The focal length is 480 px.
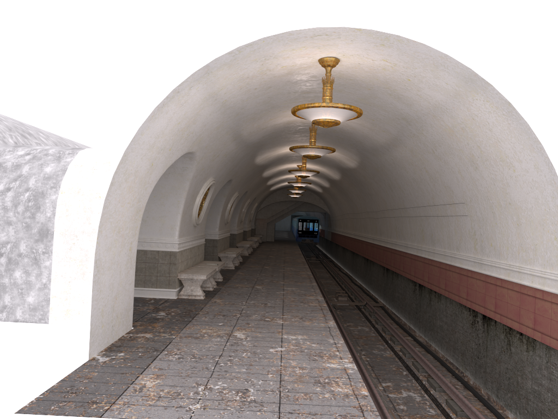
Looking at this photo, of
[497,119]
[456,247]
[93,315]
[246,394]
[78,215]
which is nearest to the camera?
[246,394]

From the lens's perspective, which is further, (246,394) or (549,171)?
(549,171)

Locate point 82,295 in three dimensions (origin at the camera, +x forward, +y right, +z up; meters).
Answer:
(7.29, -2.97, -1.30)

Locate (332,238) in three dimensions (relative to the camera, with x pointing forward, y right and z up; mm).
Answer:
(34166, 3795, -2061)

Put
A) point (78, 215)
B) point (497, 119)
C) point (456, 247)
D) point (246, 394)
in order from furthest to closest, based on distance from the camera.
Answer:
point (456, 247) → point (78, 215) → point (497, 119) → point (246, 394)

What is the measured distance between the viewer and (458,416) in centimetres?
703

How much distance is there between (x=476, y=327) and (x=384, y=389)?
1.97 m

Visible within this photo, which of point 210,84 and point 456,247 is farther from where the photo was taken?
point 456,247

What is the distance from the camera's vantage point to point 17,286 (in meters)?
7.30

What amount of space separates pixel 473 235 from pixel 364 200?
10021mm

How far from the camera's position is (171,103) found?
5.99 m

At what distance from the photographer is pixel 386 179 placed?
44.2 ft

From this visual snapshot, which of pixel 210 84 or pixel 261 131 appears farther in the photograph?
pixel 261 131

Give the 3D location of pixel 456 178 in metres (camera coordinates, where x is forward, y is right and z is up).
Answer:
(8.59, 3.15, 0.56)

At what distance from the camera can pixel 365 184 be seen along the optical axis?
16479 mm

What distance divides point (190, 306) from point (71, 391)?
4.59 meters

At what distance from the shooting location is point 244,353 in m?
6.19

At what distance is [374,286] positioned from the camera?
18323 millimetres

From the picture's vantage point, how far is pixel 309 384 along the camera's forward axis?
5110 millimetres

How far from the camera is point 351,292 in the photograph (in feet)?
62.4

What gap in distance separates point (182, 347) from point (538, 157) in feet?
16.5

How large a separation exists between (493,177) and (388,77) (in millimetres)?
2149

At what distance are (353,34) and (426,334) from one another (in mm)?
8044
